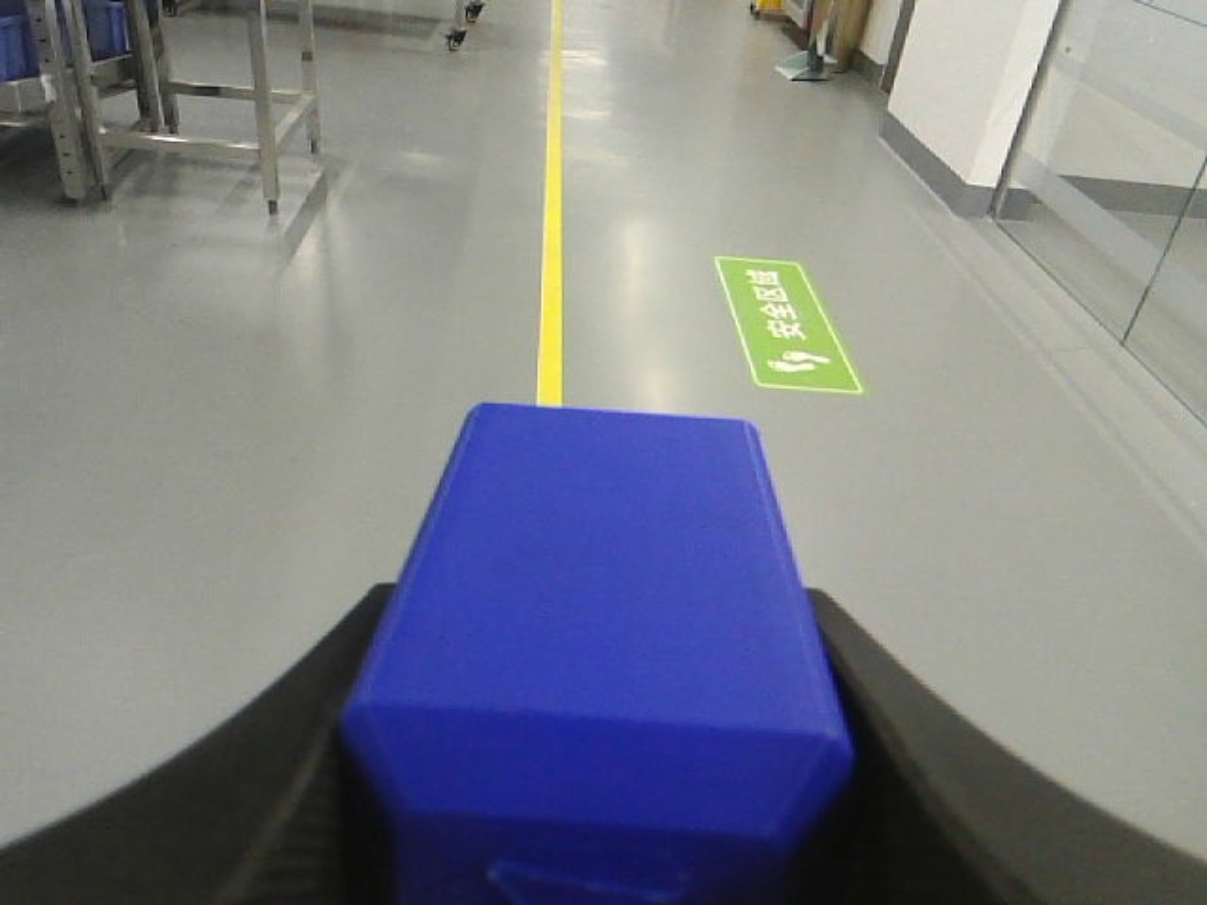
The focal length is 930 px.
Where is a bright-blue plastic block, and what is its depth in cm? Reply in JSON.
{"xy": [593, 715], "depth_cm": 8.3}
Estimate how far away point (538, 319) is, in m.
2.316
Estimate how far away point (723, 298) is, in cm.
254.4
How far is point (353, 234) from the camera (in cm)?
262.2
